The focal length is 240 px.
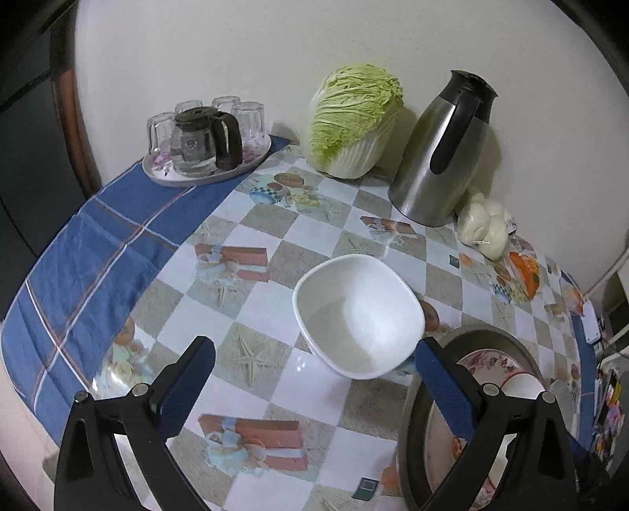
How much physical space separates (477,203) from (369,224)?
0.21 m

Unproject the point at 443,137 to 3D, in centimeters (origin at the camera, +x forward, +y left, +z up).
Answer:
(23.7, -16.3, 16.5)

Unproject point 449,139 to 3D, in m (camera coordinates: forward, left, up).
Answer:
(0.232, -0.169, 0.161)

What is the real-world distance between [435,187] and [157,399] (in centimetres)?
41.1

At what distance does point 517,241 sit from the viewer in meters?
0.42

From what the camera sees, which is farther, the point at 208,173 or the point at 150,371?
the point at 208,173

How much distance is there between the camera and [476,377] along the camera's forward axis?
199mm

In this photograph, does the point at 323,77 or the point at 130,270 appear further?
the point at 323,77

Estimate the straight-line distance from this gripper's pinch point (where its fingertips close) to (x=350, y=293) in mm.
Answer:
140

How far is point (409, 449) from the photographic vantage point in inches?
5.23

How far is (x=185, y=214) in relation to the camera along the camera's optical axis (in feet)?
1.02

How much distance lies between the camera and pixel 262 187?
1.207 ft

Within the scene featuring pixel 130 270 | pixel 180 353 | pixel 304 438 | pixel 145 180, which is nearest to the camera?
pixel 304 438

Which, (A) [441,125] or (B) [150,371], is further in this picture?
(A) [441,125]

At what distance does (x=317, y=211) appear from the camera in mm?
355

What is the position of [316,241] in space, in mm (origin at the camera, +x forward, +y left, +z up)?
(317, -4, 36)

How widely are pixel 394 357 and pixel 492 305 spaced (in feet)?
0.80

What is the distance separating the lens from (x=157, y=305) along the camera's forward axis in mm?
226

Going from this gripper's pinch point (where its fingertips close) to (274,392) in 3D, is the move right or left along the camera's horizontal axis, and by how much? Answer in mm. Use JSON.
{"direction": "left", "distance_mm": 36}

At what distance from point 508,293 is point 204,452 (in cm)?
49.4

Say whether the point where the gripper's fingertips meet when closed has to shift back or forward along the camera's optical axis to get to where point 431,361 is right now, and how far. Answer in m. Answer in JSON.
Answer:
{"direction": "back", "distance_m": 0.041}

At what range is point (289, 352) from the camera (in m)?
0.23

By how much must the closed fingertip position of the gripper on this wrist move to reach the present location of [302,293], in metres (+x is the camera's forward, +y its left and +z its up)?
(0.077, 0.009, 0.014)

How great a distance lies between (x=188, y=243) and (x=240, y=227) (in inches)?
2.87

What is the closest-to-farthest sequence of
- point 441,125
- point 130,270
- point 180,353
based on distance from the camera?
point 180,353 < point 130,270 < point 441,125

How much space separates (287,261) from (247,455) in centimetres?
21.8

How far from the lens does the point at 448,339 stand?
196 millimetres
